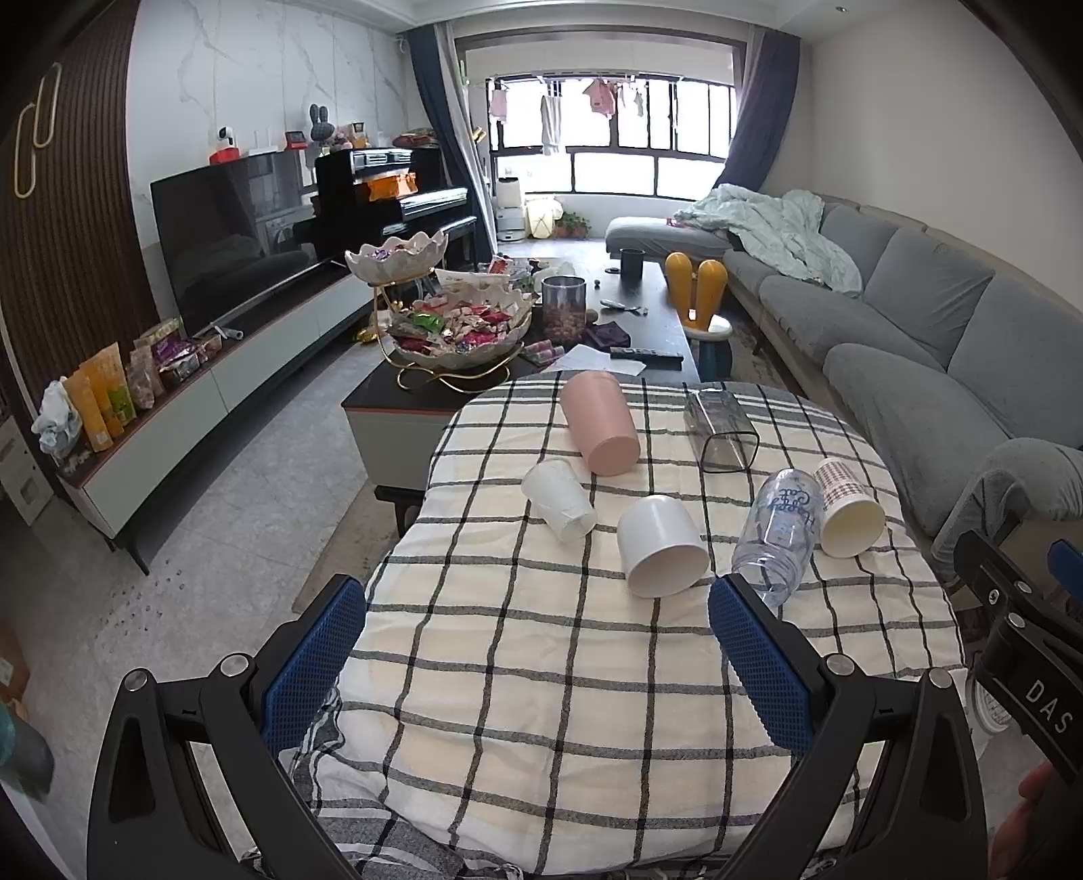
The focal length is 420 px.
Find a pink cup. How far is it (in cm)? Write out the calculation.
Location: (592, 399)
Endpoints: (582, 371), (618, 474)
Span in the image = √((618 − 582)² + (474 − 371)²) = 109 px
Actual span ≈ 12.3 cm
Depth = focal length × actual span ÷ span in the image = 420 × 12.3 ÷ 109 = 47.4 cm
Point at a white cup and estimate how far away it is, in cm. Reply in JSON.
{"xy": [663, 554], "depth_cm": 29.0}
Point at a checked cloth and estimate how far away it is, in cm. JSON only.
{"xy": [528, 716], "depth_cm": 25.1}
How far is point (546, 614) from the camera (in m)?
0.317
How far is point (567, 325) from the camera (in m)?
0.886
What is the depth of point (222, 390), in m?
1.180
